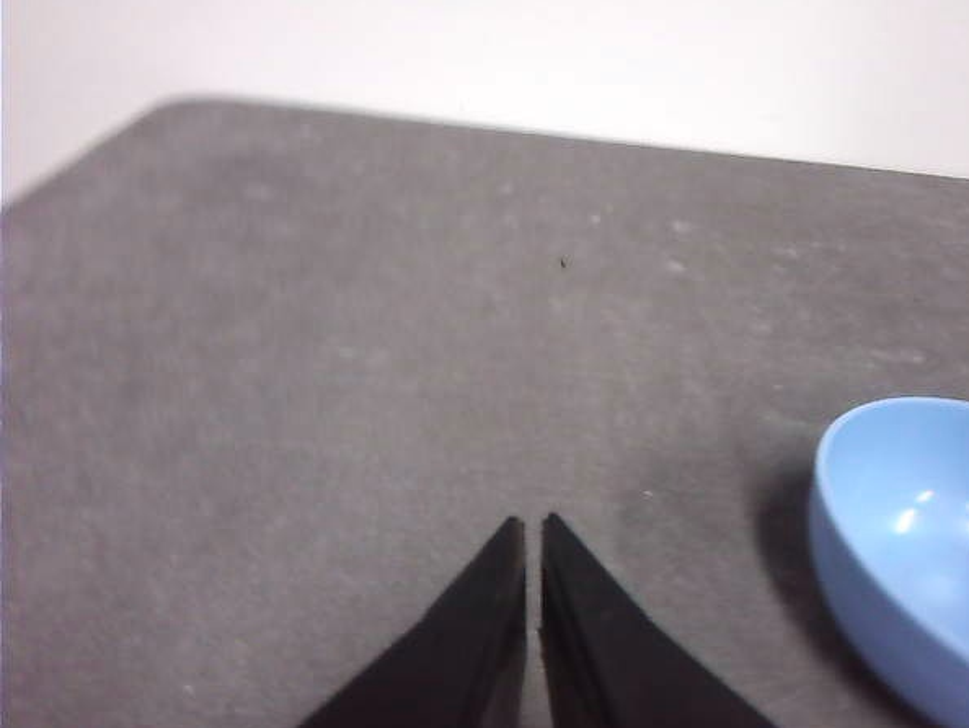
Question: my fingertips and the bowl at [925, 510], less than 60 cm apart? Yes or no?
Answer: yes

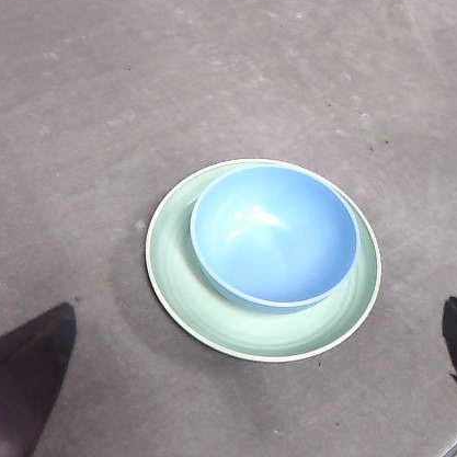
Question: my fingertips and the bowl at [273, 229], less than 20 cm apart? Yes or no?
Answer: no

